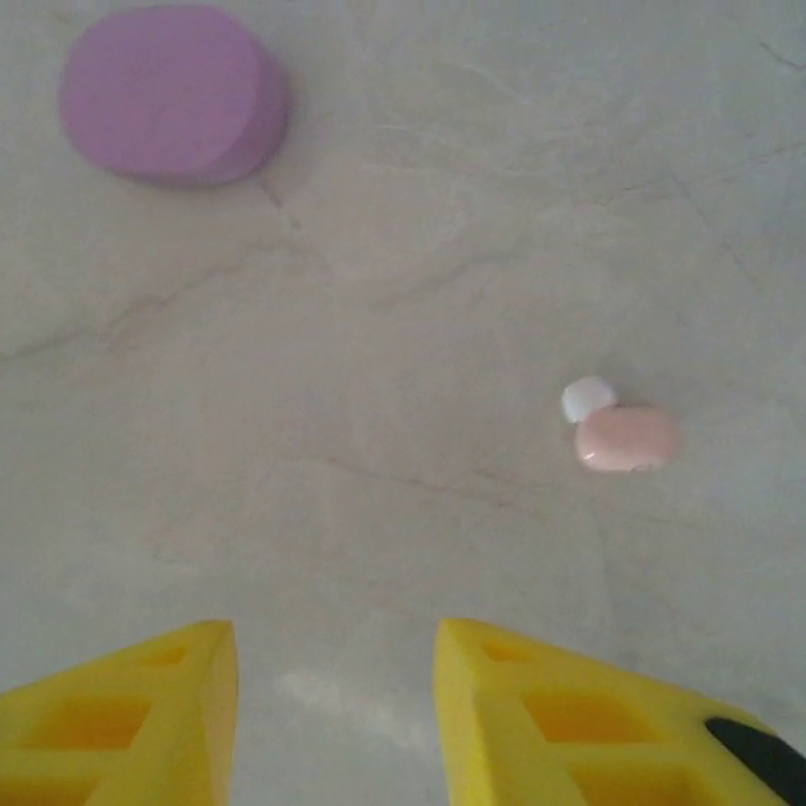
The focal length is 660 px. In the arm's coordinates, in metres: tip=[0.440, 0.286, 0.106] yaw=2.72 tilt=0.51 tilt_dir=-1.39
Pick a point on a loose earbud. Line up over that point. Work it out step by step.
Loose earbud: at (625, 439)
Where the gripper would land: (431, 520)
Error right in the image ≈ 0.047 m
Error up in the image ≈ 0.023 m
Image right, in the arm's axes = (cos(yaw), sin(yaw)) = (cos(2.72), sin(2.72)) = (-0.912, 0.409)
Image up, in the arm's axes = (-sin(yaw), cos(yaw)) = (-0.409, -0.912)
Move = error right × image right + error up × image up = 0.047 × (-0.912, 0.409) + 0.023 × (-0.409, -0.912) = (-0.052, -0.002) m
Goal = tip + move = (0.440, 0.286) + (-0.052, -0.002) = (0.388, 0.284) m
Distance to move = √((-0.052)² + (-0.002)²) = 0.052 m
Lined up already (within 0.02 m)? 0.052 ≥ 0.02, so no
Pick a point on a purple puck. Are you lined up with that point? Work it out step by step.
Purple puck: at (172, 93)
Where the gripper would land: (431, 520)
Error right in the image ≈ -0.059 m
Error up in the image ≈ 0.109 m
Image right, in the arm's axes = (cos(yaw), sin(yaw)) = (cos(2.72), sin(2.72)) = (-0.912, 0.409)
Image up, in the arm's axes = (-sin(yaw), cos(yaw)) = (-0.409, -0.912)
Move = error right × image right + error up × image up = -0.059 × (-0.912, 0.409) + 0.109 × (-0.409, -0.912) = (0.009, -0.124) m
Goal = tip + move = (0.440, 0.286) + (0.009, -0.124) = (0.449, 0.162) m
Distance to move = √(0.009² + (-0.124)²) = 0.124 m
Lined up (within 0.02 m)? 0.124 ≥ 0.02, so no
